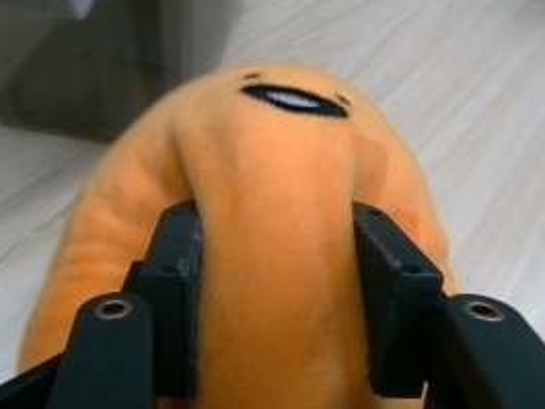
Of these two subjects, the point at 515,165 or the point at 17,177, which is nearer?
the point at 17,177

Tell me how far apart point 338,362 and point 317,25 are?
30.0 centimetres

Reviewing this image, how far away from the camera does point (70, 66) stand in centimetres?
20.6

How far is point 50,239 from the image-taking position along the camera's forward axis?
0.20m

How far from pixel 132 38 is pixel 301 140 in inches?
4.94

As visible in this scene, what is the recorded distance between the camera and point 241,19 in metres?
0.33

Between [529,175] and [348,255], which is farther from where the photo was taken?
[529,175]

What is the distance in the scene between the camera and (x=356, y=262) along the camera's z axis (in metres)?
0.09

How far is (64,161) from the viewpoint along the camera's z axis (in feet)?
0.76

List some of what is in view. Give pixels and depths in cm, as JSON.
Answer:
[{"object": "plush toy", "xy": [278, 155], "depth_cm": 9.7}]

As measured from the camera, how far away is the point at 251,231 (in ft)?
0.30

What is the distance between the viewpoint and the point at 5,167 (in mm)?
226

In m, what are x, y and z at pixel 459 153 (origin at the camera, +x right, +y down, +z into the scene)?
(0.105, -0.029, 0.264)

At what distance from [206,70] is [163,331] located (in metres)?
0.22

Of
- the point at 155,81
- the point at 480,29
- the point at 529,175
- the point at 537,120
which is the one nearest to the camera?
the point at 155,81

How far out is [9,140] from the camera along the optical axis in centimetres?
23.8

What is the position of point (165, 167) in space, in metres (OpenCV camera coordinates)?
(-0.030, -0.010, 0.121)
